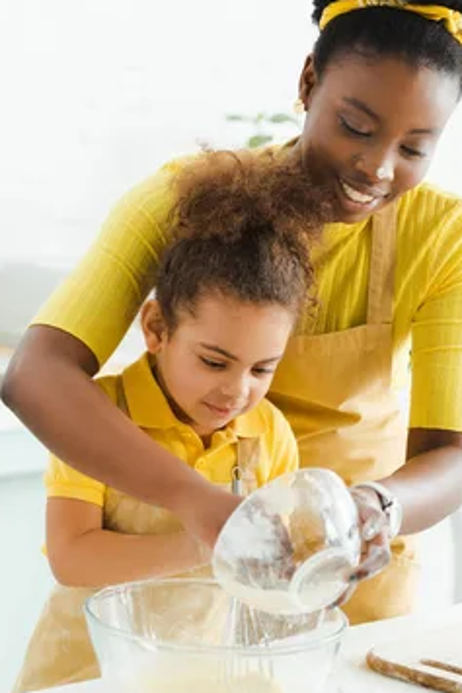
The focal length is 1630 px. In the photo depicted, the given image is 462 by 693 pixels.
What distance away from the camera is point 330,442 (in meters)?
1.96

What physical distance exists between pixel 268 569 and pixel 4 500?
1.59 metres

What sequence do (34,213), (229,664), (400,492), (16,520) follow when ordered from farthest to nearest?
(34,213), (16,520), (400,492), (229,664)

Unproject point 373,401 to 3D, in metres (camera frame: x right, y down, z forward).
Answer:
(0.17, 0.07, 1.98)

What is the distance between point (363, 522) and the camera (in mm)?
1466

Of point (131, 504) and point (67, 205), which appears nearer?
point (131, 504)

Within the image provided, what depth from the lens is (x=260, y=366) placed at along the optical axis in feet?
5.74

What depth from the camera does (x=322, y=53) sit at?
1777 mm

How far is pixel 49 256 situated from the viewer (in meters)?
3.47

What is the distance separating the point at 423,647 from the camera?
1.76 m

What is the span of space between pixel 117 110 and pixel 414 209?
170cm

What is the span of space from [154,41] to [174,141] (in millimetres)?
221

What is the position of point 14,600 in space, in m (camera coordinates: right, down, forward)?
(-0.39, 0.45, 2.91)

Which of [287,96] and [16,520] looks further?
[287,96]

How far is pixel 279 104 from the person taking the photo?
377 cm

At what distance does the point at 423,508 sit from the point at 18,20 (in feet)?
6.33

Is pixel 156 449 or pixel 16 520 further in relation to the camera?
pixel 16 520

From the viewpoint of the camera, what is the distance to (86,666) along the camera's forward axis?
1.84m

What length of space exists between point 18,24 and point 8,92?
14 centimetres

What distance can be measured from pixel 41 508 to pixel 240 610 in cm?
135

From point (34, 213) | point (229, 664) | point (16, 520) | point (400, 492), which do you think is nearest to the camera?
point (229, 664)

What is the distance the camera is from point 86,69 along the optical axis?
3448 mm

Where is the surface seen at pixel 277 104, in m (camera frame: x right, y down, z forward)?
(0.11, -0.56, 3.76)
